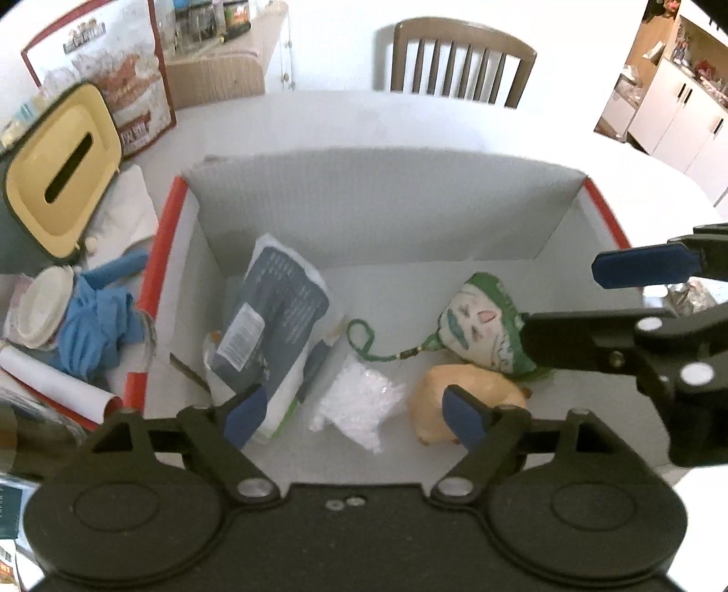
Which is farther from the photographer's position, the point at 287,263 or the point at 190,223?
the point at 287,263

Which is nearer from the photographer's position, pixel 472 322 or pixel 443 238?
pixel 472 322

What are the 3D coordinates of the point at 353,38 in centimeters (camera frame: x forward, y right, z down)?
(77.8, -1.4, -81.6)

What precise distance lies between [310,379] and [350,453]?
5.2 cm

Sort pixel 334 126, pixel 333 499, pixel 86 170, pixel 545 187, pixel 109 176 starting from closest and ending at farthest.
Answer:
pixel 333 499 → pixel 545 187 → pixel 86 170 → pixel 109 176 → pixel 334 126

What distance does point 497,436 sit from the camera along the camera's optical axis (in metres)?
0.076

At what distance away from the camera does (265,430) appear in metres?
0.178

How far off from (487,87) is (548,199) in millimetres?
944

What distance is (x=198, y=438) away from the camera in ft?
0.248

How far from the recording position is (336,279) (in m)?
0.254

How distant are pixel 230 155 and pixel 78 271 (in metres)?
0.205

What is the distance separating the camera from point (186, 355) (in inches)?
6.26

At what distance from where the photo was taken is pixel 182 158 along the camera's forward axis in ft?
1.081

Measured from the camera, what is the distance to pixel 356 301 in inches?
9.72

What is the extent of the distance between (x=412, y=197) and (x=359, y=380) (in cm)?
11.9

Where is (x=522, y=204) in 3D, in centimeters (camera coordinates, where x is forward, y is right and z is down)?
(21.4, 11.7, -7.6)

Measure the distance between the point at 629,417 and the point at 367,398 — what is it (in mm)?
174

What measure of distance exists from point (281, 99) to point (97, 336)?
1.232ft

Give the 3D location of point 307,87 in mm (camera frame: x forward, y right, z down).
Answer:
(919, -163, -724)

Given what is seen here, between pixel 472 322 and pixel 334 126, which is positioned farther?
pixel 334 126

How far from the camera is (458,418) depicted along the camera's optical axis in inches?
4.60

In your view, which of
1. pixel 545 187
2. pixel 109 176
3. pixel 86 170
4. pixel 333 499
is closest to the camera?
pixel 333 499

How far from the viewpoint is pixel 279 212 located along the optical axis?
0.203 metres
